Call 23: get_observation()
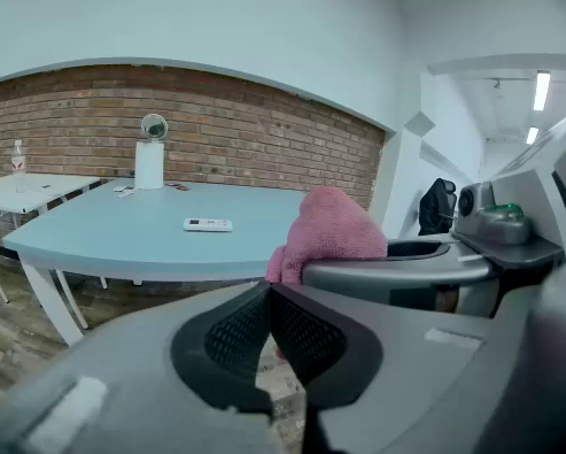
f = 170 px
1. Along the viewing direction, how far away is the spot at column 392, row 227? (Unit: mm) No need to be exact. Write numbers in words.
One thousand six hundred sixty-four millimetres
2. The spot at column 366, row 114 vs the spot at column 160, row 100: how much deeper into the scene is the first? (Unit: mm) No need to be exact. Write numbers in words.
Four hundred forty-four millimetres
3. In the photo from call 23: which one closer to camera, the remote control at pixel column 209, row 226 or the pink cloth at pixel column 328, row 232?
The pink cloth
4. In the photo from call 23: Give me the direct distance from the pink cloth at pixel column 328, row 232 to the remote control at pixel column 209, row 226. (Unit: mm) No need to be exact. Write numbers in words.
Three hundred ninety millimetres
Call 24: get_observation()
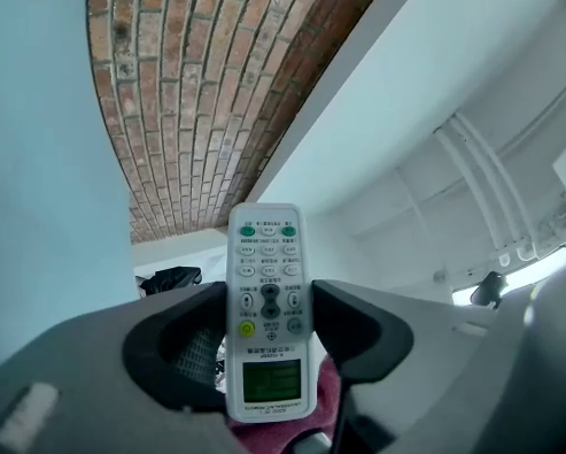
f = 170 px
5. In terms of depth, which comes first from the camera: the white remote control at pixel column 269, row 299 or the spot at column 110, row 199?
The white remote control at pixel column 269, row 299
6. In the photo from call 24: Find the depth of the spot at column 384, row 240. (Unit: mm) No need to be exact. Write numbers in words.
Two thousand five hundred thirty millimetres
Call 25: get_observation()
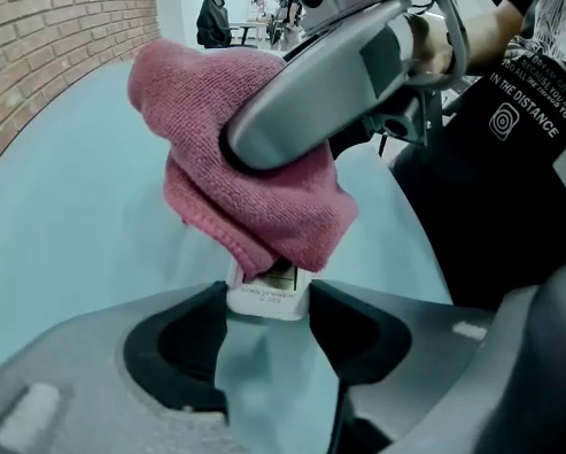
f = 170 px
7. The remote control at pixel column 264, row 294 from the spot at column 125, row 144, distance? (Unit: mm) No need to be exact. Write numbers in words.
Two hundred twenty-three millimetres
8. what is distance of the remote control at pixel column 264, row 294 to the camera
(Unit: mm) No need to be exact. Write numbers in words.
Seventy-five millimetres
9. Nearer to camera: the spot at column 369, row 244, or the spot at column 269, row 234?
The spot at column 269, row 234
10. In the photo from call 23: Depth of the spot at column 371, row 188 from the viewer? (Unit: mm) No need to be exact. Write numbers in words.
One thousand six hundred six millimetres
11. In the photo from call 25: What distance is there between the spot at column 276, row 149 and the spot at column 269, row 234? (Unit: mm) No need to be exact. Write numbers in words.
Forty-two millimetres
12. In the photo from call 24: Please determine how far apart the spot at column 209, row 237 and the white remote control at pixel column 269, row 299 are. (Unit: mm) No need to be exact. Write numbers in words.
One thousand six hundred thirty-two millimetres
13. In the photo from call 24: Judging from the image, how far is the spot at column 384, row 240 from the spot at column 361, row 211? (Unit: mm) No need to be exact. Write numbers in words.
Five hundred seventy-seven millimetres
